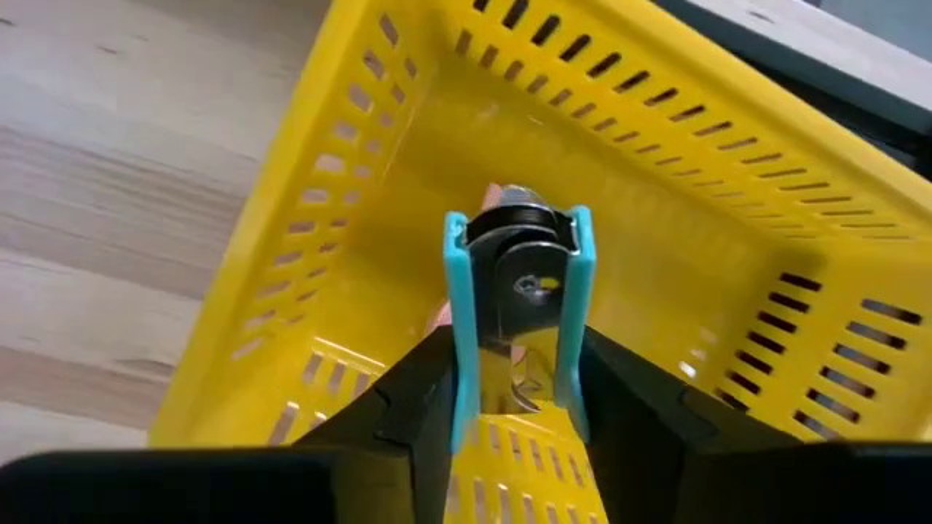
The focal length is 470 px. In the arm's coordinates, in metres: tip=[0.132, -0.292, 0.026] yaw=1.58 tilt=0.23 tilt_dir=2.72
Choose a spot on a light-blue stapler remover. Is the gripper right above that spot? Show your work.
Light-blue stapler remover: at (517, 277)
Going straight down, the gripper lands at: (520, 343)
Error right in the picture ≈ -0.005 m
Error up in the picture ≈ 0.019 m
Picture right, in the arm's axes = (cos(yaw), sin(yaw)) = (cos(1.58), sin(1.58)) = (-0.009, 1.000)
Picture up, in the arm's axes = (-sin(yaw), cos(yaw)) = (-1.000, -0.009)
Move = error right × picture right + error up × picture up = -0.005 × (-0.009, 1.000) + 0.019 × (-1.000, -0.009) = (-0.019, -0.005) m
Goal = tip + move = (0.132, -0.292) + (-0.019, -0.005) = (0.113, -0.297) m
Length of the move = √((-0.019)² + (-0.005)²) = 0.01965 m
Lined up (within 0.02 m)? 0.01965 < 0.02, so yes
